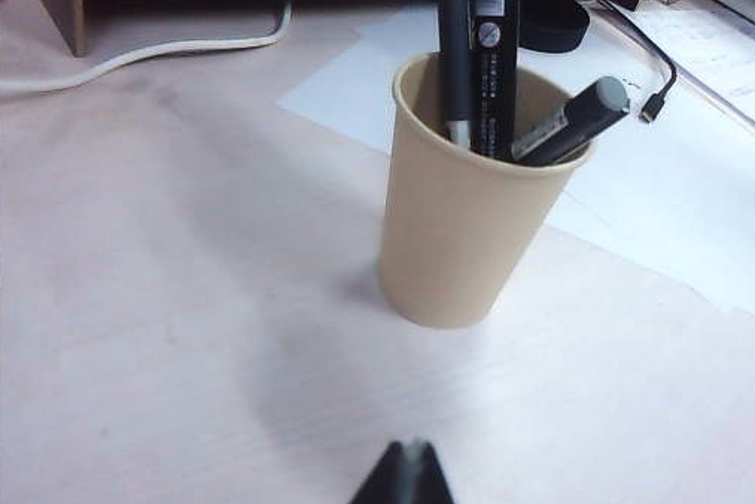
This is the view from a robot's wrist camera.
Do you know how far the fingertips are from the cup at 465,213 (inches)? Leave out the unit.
5.1
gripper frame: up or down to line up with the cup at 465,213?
down
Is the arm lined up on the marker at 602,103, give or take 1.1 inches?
No.
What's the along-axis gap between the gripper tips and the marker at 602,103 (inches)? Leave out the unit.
4.9
